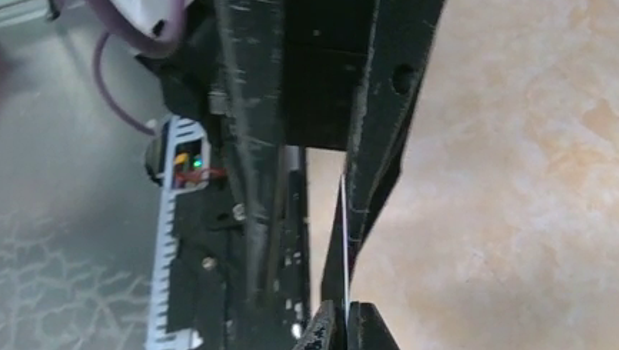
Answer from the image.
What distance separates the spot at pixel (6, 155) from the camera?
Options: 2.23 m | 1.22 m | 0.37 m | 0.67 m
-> 0.67 m
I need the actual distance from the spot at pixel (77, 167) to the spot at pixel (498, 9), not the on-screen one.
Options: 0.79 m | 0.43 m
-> 0.43 m
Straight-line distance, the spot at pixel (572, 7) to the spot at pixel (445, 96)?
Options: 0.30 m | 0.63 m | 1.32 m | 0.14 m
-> 0.14 m
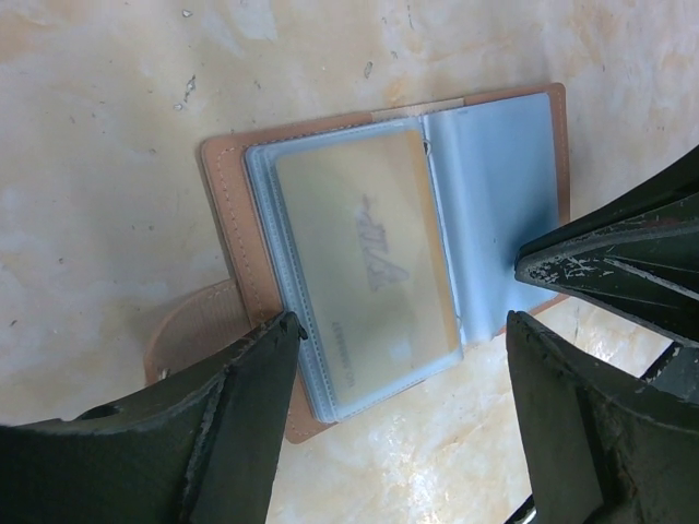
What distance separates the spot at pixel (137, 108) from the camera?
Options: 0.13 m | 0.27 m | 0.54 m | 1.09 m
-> 0.13 m
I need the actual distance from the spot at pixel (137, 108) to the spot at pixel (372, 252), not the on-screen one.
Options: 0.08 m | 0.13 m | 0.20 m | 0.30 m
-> 0.08 m
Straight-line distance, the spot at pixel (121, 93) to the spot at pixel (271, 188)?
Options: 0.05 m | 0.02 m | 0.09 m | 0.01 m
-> 0.05 m
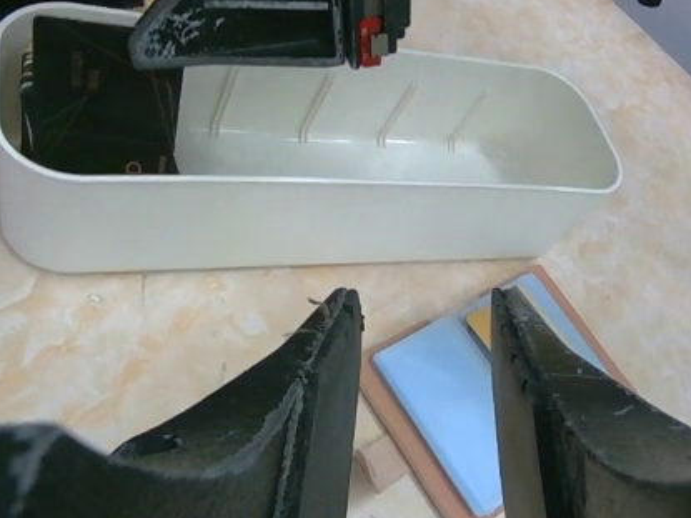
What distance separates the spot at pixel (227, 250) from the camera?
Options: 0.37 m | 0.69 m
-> 0.37 m
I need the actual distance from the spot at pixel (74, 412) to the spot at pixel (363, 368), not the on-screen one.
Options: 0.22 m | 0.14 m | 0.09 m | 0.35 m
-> 0.14 m
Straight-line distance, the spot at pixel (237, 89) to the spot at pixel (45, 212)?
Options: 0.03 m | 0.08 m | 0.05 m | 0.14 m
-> 0.14 m
